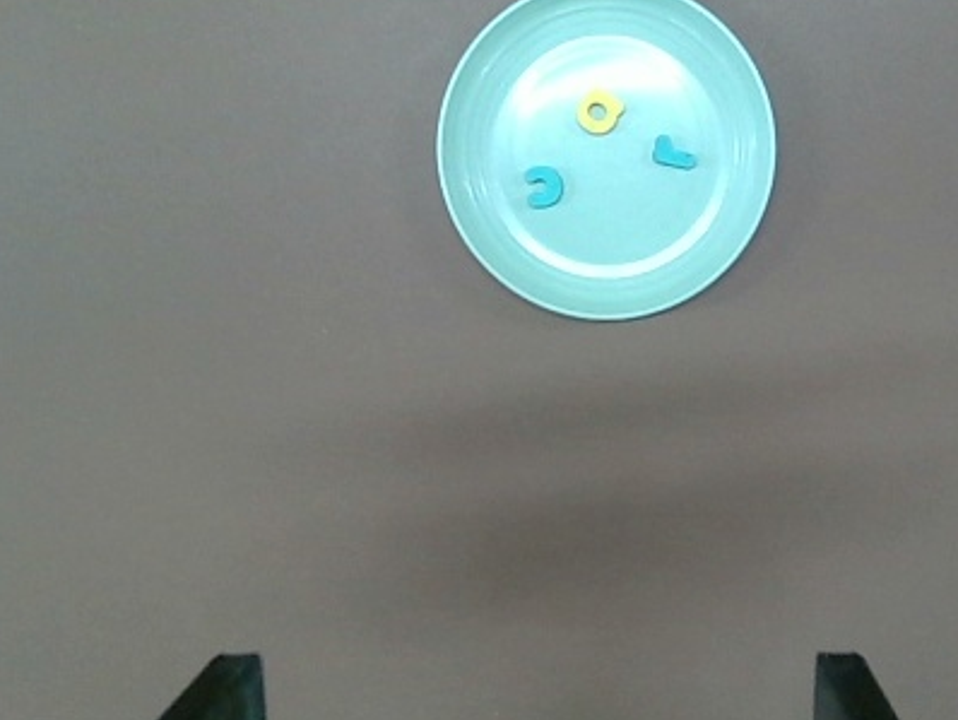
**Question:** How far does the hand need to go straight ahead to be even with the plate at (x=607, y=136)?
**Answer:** 410 millimeters.

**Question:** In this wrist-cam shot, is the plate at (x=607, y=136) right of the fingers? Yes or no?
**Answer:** Yes.

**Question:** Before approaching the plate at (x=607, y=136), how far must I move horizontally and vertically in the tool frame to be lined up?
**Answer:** 13 millimeters right and 138 millimeters up.

